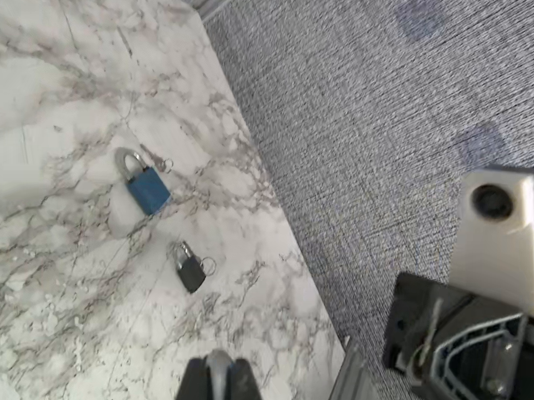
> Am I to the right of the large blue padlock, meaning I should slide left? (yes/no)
yes
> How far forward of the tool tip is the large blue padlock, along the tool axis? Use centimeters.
The large blue padlock: 29.2 cm.
